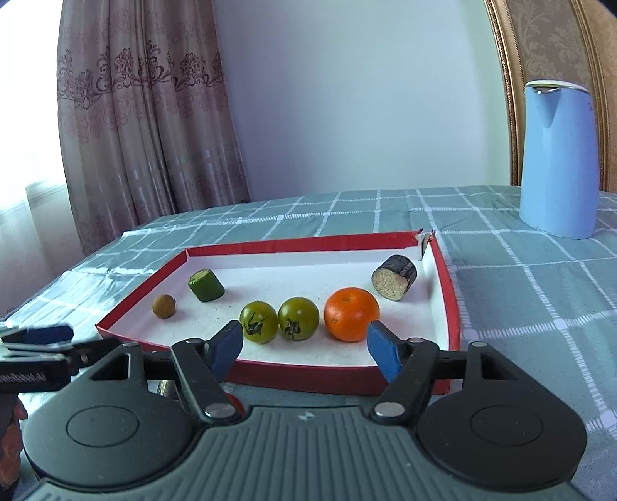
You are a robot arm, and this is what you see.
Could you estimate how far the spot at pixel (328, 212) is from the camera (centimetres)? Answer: Approximately 53 cm.
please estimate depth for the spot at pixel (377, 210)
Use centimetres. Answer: It's roughly 50 cm from the lens.
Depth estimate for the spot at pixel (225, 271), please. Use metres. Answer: About 0.37 m.
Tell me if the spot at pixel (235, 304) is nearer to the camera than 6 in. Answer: no
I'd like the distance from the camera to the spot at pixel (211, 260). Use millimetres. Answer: Roughly 380 mm from the viewpoint.
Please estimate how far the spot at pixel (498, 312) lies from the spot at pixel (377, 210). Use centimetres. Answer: ~32 cm
